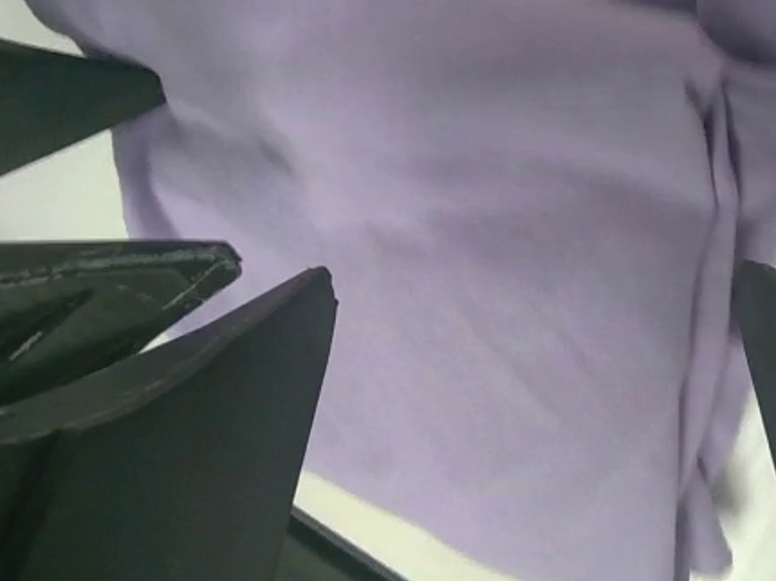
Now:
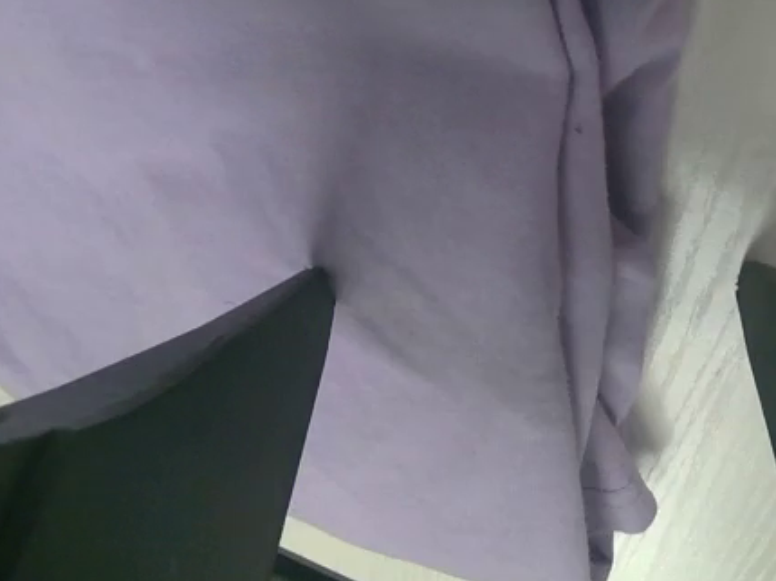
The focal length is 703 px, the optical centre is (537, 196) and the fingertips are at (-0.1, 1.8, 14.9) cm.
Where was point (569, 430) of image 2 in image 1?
[673, 477]
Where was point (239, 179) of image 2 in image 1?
[444, 247]
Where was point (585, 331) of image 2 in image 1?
[698, 396]
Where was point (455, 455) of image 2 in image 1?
[573, 486]
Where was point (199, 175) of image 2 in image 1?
[413, 240]
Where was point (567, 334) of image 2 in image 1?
[684, 398]
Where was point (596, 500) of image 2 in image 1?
[683, 547]
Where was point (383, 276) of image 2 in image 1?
[544, 337]
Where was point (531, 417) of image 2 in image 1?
[645, 461]
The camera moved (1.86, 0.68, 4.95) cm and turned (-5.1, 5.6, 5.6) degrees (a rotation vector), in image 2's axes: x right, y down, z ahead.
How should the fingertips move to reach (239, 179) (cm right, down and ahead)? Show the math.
Match in image 1: (444, 247)
Lens distortion: small
Corrected for the turn = (444, 247) rotated by (5.1, -5.6, -5.6) degrees = (376, 197)
Shift in x = 376 - 239 = 137 px
Pixels from centre = 376 - 537 = -161 px
Depth = (focal length * move right - pixels from centre * move ahead) / shift = (703 * 1.86 - (-161) * 4.95) / 137 = (1307.58 - (-796.95)) / 137 = 2104.53 / 137 = 15.4 cm
Right of the camera = (x - centre x) * depth / focal length = (239 - 537) * 15.4 / 703 = -6.5 cm
Down from the camera = (y - centre y) * depth / focal length = (179 - 196) * 15.4 / 703 = -0.4 cm
From the fingertips = (right, down, depth) - fingertips = (-6.5, -0.4, 15.4) - (-0.1, 1.8, 14.9) = (-6.4, -2.2, 0.5) cm
Between the fingers? no
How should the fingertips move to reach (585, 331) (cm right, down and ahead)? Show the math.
Match in image 1: (698, 396)
Lens distortion: small
Corrected for the turn = (698, 396) rotated by (5.1, -5.6, -5.6) degrees = (640, 314)
Shift in x = 640 - 585 = 55 px
Pixels from centre = 640 - 537 = 103 px
Depth = (focal length * move right - pixels from centre * move ahead) / shift = (703 * 1.86 - 103 * 4.95) / 55 = (1307.58 - 509.85) / 55 = 797.73 / 55 = 14.5 cm
Right of the camera = (x - centre x) * depth / focal length = (585 - 537) * 14.5 / 703 = 1.0 cm
Down from the camera = (y - centre y) * depth / focal length = (331 - 196) * 14.5 / 703 = 2.8 cm
From the fingertips = (right, down, depth) - fingertips = (1.0, 2.8, 14.5) - (-0.1, 1.8, 14.9) = (1.1, 1.0, -0.4) cm
Between the fingers? yes
